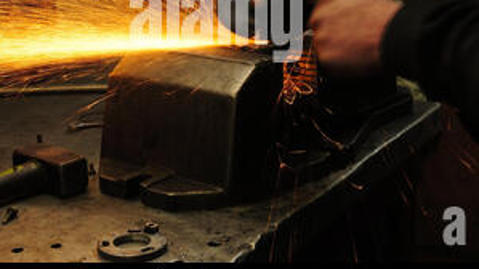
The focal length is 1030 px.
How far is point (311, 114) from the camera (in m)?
1.344
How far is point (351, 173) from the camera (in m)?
1.341
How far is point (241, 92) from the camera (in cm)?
121.7
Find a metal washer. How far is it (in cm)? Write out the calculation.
Position in the image: (132, 247)
Opposite edges: (98, 248), (167, 245)
Apparent size = sqrt((167 - 98)^2 + (248 - 245)^2) = 69 px
Actual size: about 7.6 cm
Depth = focal length * actual size / apparent size = 1030 * 7.6 / 69 = 113.4 cm
